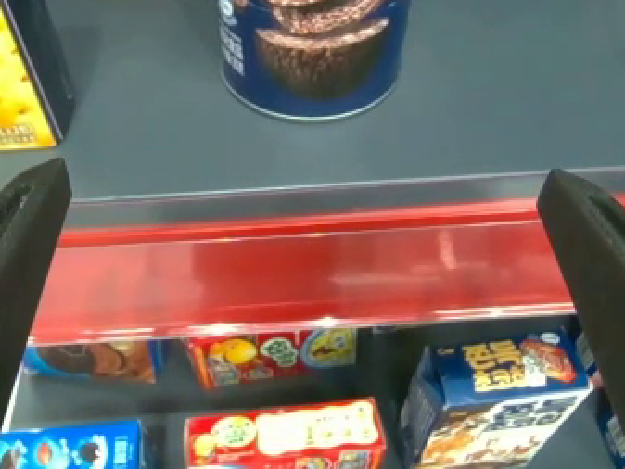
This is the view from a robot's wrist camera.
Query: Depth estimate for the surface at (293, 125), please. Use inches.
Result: 8.3
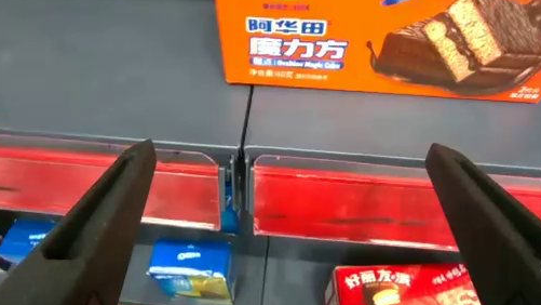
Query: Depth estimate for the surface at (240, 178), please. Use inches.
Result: 7.8
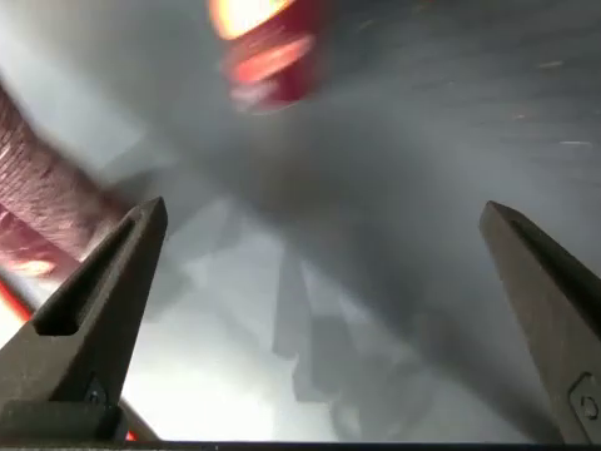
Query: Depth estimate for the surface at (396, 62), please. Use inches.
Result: 14.2
